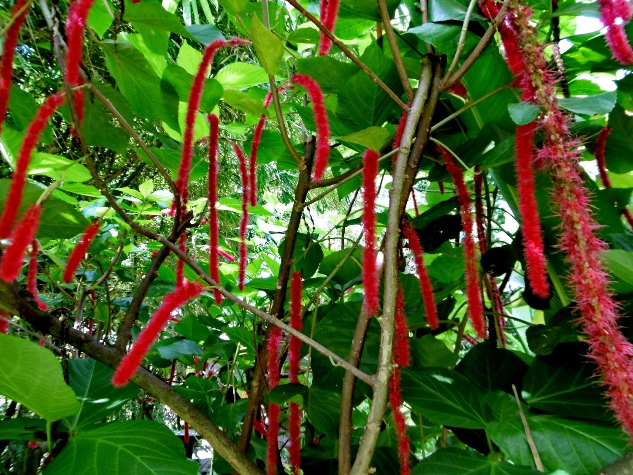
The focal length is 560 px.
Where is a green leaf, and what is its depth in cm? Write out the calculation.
Position in the image: (445, 397)
Edges: (402, 378), (491, 418)
Apparent size = sqrt((491 - 402)^2 + (418 - 378)^2) = 98 px
Actual size: about 14.8 cm
Distance from the camera = focal length * actual size / apparent size = 560 * 14.8 / 98 = 84.6 cm
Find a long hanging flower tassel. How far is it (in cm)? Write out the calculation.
Position in the image: (468, 248)
Edges: (445, 149), (482, 337)
Apparent size = sqrt((482 - 445)^2 + (337 - 149)^2) = 192 px
Actual size: about 29.2 cm
Distance from the camera = focal length * actual size / apparent size = 560 * 29.2 / 192 = 85.2 cm
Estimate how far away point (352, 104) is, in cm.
104.4
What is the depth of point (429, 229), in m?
1.138
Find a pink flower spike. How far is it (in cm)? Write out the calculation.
Position in the image: (370, 231)
Edges: (369, 150), (370, 315)
Apparent size = sqrt((370 - 369)^2 + (315 - 150)^2) = 165 px
Actual size: about 21.2 cm
Distance from the camera = focal length * actual size / apparent size = 560 * 21.2 / 165 = 72.0 cm
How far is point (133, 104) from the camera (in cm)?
103.8
